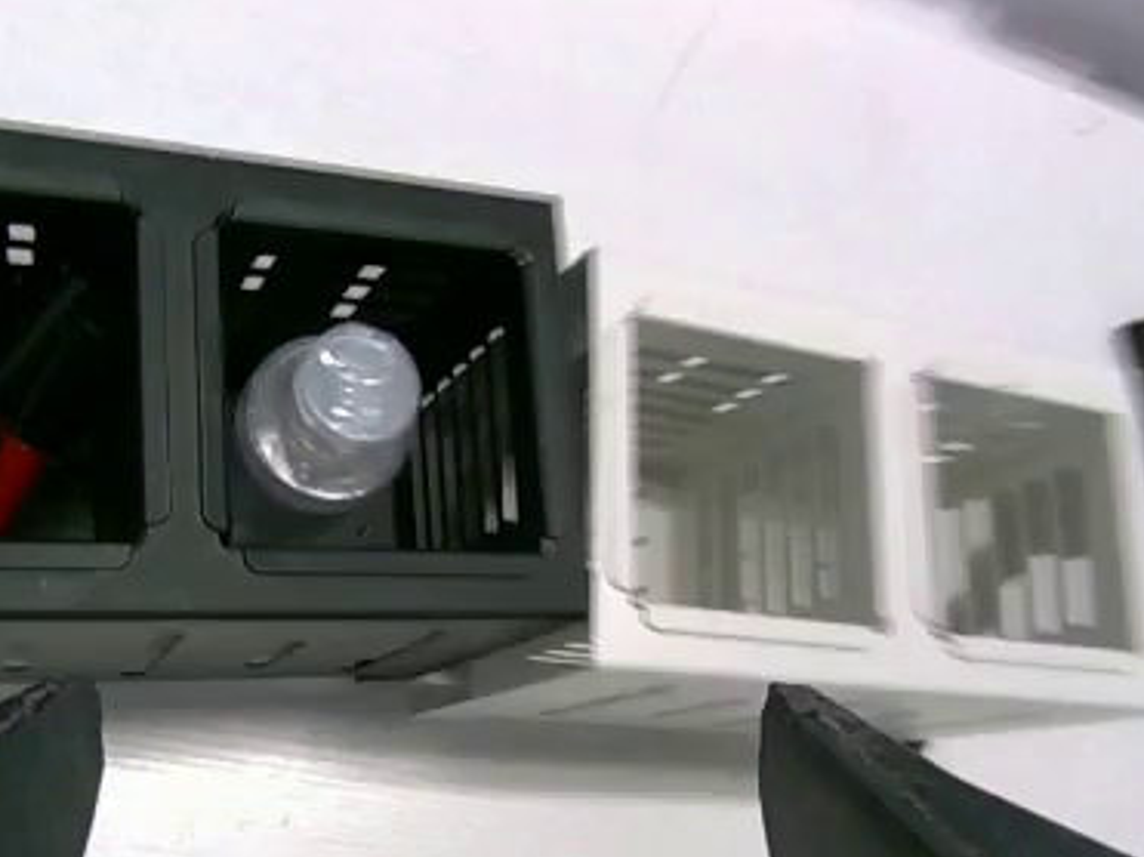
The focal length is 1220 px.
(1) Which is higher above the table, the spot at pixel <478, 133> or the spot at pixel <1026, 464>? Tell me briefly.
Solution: It's the spot at pixel <1026, 464>.
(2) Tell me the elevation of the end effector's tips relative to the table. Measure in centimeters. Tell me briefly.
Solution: I'd estimate 23.8 centimeters.
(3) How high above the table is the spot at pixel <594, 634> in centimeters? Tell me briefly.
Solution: It's 12.9 centimeters up.
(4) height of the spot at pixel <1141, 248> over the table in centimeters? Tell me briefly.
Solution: Its height is 0.0 centimeters.
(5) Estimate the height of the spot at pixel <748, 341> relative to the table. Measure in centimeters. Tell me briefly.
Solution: It's 12.8 centimeters up.
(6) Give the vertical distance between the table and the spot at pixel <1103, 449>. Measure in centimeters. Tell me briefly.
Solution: Its height is 12.5 centimeters.
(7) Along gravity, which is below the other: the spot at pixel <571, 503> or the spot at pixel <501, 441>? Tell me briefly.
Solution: It's the spot at pixel <501, 441>.
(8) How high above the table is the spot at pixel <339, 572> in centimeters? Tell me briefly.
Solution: It's 13.0 centimeters up.
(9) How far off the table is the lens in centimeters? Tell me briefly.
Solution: The camera is at 37.9 centimeters.
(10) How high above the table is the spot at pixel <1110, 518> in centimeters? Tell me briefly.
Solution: It's 12.5 centimeters up.
